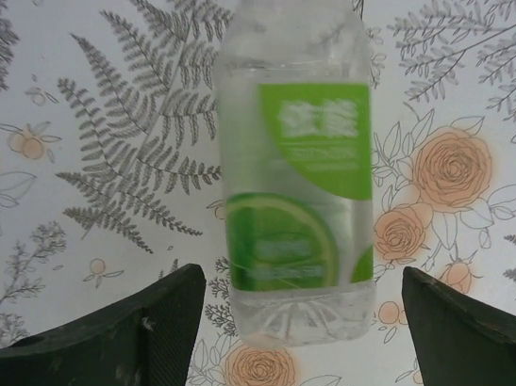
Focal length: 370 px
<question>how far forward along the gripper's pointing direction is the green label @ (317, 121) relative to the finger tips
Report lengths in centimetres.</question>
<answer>2.7</answer>
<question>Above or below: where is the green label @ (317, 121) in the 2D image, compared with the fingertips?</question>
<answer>above</answer>
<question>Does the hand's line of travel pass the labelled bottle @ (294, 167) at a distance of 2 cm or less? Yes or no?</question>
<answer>no</answer>
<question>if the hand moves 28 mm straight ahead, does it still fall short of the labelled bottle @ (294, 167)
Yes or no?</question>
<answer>no</answer>
